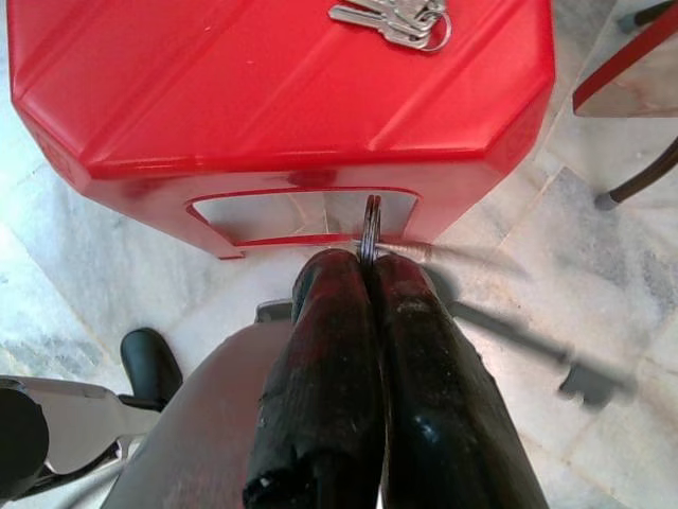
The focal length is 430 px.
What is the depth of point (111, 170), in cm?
20.2
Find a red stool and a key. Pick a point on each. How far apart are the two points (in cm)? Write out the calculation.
Red stool: at (236, 124), depth ≈ 19.8 cm
Key: at (396, 32), depth ≈ 19.1 cm
Difference in the image plane ≈ 8.4 cm
Depth difference = 19.8 − 19.1 = 0.7 cm
Straight-line distance = √(difference in the image plane² + depth difference²) = √(8.4² + 0.7²) = 8.4 cm
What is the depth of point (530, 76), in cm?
19.7
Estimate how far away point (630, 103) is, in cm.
34.3
